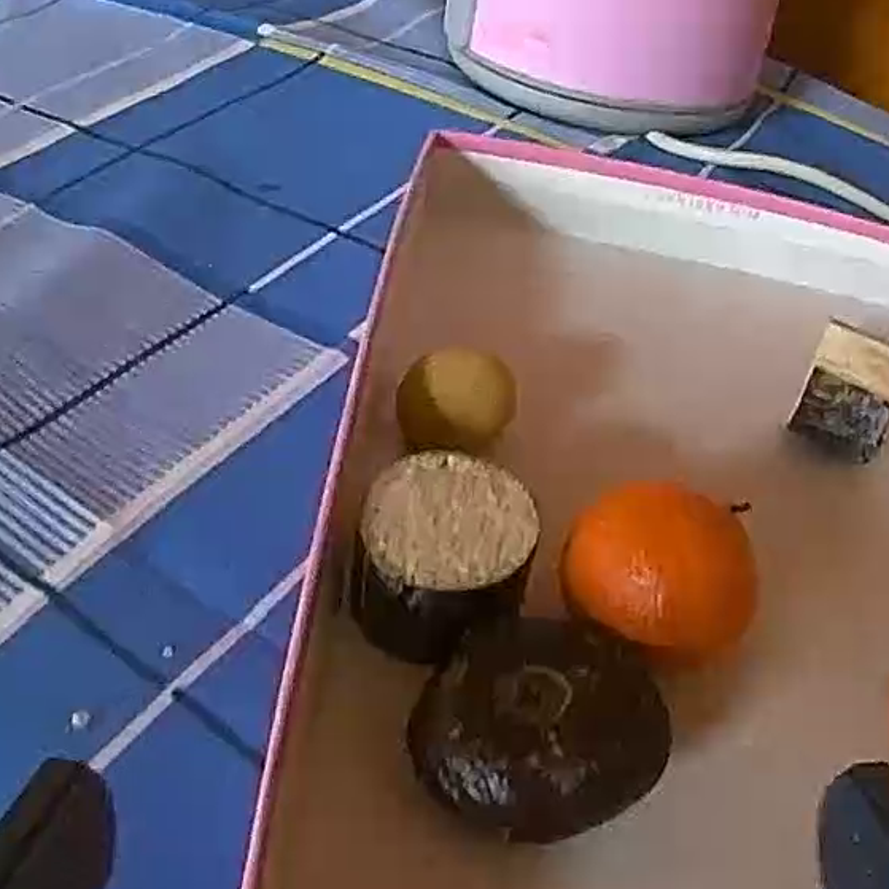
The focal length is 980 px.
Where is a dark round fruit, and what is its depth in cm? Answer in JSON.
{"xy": [535, 730], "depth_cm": 15.8}
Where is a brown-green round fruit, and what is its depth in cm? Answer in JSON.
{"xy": [454, 395], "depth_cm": 21.9}
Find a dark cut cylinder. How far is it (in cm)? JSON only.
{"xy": [446, 552], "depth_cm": 17.9}
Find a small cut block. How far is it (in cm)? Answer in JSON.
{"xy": [843, 388], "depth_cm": 23.5}
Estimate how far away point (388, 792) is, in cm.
17.0
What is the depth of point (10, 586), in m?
0.188
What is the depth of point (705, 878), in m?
0.166
